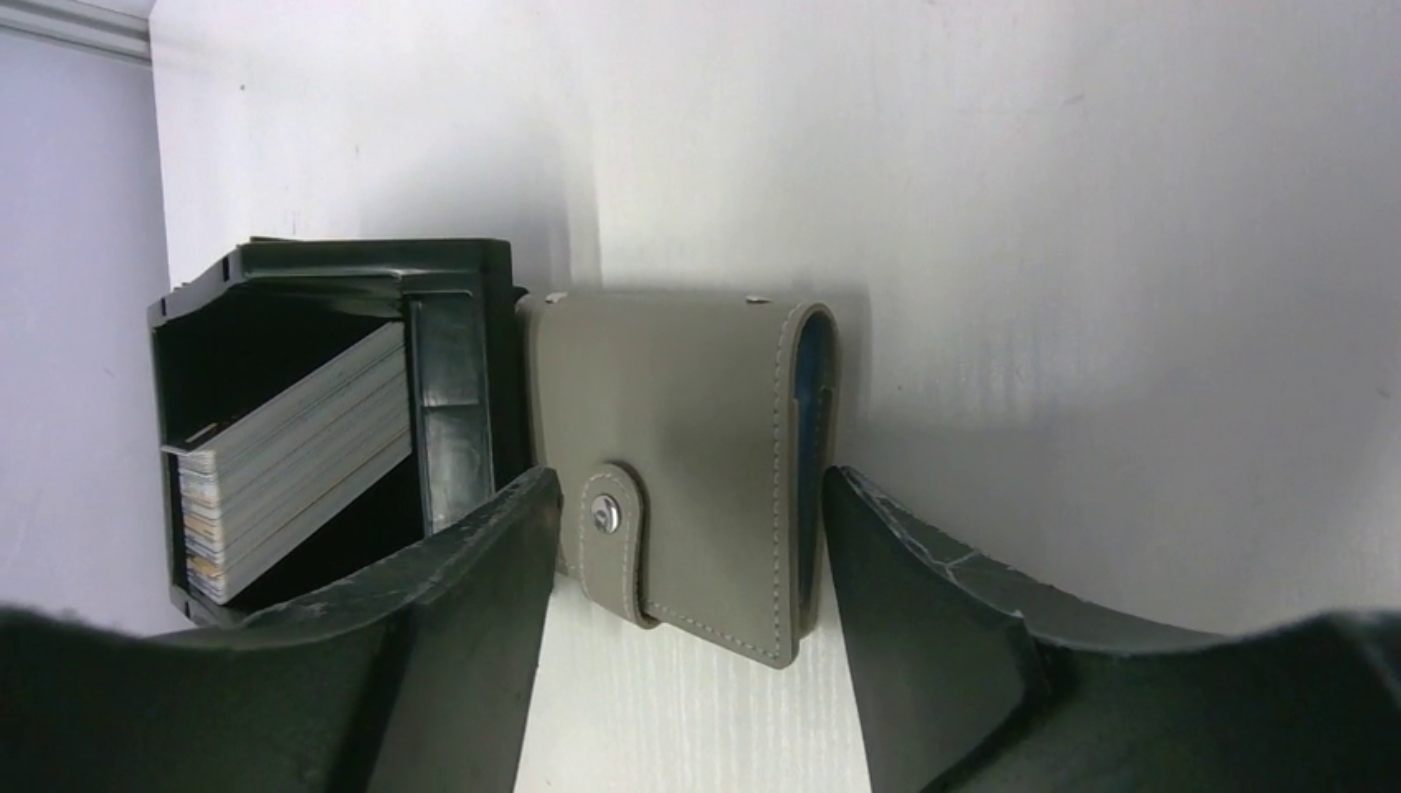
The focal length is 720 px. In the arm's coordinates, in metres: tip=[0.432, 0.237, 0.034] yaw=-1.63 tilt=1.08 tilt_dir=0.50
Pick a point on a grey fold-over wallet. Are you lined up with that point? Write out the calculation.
Grey fold-over wallet: at (683, 380)
Where the gripper would land if lowered vertically: (706, 476)
Error right in the image ~ -0.007 m
Error up in the image ~ 0.021 m
Image right, in the arm's axes = (cos(yaw), sin(yaw)) = (cos(-1.63), sin(-1.63)) = (-0.059, -0.998)
Image up, in the arm's axes = (-sin(yaw), cos(yaw)) = (0.998, -0.059)
Move = error right * image right + error up * image up = -0.007 * (-0.059, -0.998) + 0.021 * (0.998, -0.059) = (0.021, 0.006) m
Goal = tip + move = (0.432, 0.237) + (0.021, 0.006) = (0.453, 0.243) m
Distance to move = sqrt(0.021**2 + 0.006**2) = 0.022 m
Lined up (within 0.02 m)? 0.022 >= 0.02, so no
